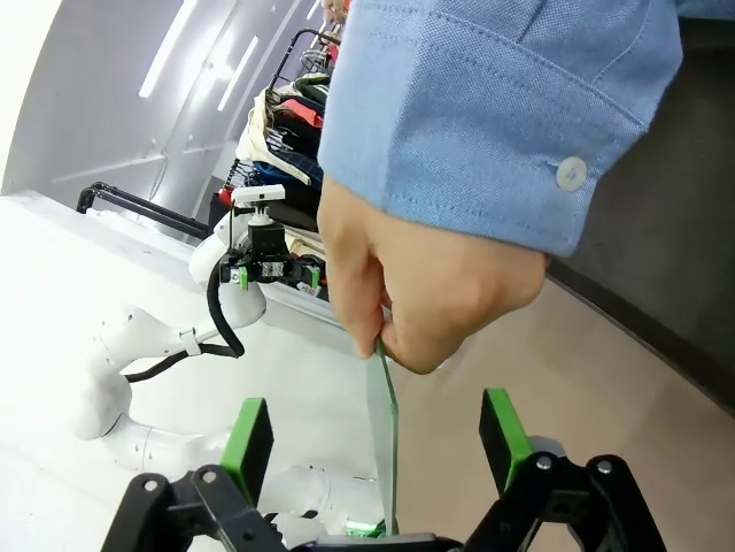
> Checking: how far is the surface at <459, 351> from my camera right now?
60.5 cm.
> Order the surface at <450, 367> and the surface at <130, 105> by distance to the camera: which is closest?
The surface at <450, 367>.
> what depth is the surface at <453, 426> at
53.9 cm.
